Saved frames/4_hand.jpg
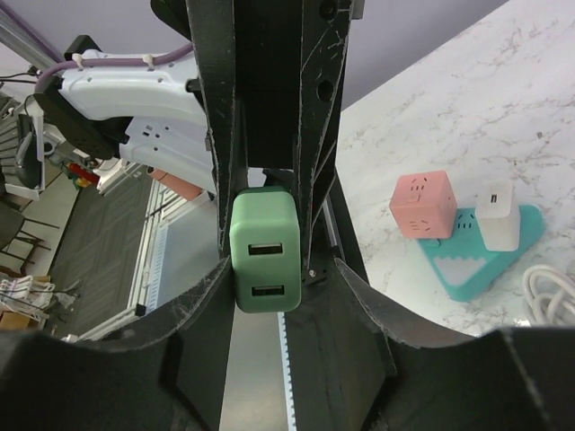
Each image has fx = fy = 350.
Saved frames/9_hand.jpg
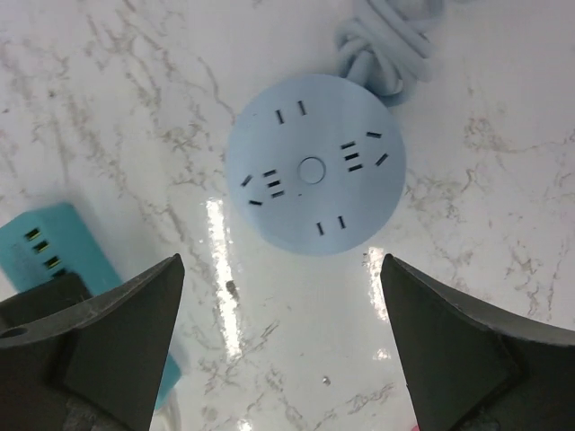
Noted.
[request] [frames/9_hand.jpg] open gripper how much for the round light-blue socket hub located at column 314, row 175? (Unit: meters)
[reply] My estimate is 0.099 m.
